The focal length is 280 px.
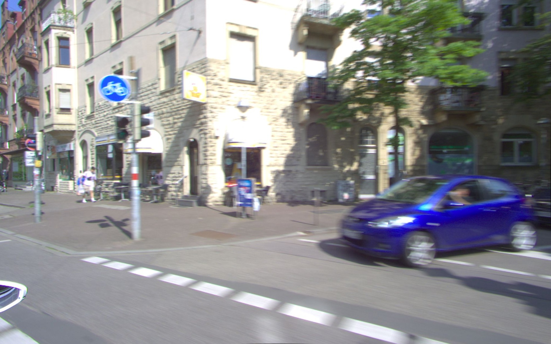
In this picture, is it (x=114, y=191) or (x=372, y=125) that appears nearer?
(x=372, y=125)

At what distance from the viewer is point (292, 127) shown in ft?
42.8

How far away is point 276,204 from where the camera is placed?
1206cm

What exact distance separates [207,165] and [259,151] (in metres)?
4.55

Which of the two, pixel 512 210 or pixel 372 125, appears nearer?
pixel 512 210

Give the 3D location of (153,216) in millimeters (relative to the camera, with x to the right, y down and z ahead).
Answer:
(-4112, 1253, 9441)

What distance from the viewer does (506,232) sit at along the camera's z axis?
511 centimetres

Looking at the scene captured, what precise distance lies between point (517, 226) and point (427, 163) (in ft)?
34.2

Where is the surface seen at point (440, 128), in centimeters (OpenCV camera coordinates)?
(872, -249, 1490)

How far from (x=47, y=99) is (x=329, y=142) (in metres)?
20.7

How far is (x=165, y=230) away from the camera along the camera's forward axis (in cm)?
746

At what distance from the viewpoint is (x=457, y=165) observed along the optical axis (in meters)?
15.0

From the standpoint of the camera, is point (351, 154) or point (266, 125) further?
point (351, 154)

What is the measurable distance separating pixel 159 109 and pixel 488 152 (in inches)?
677

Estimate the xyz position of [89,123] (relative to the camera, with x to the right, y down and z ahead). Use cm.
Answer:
(-1233, -340, 1870)

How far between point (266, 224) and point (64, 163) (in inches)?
848

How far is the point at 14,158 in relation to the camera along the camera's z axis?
3088 cm

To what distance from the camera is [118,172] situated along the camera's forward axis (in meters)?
17.2

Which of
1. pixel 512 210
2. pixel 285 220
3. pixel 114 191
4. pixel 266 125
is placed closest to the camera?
pixel 512 210

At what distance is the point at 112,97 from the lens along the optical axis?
6389 millimetres

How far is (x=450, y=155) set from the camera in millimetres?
14975

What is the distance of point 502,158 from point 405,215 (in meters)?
14.9

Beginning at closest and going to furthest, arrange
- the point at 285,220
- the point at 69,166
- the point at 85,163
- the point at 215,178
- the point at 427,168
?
the point at 285,220, the point at 215,178, the point at 427,168, the point at 85,163, the point at 69,166
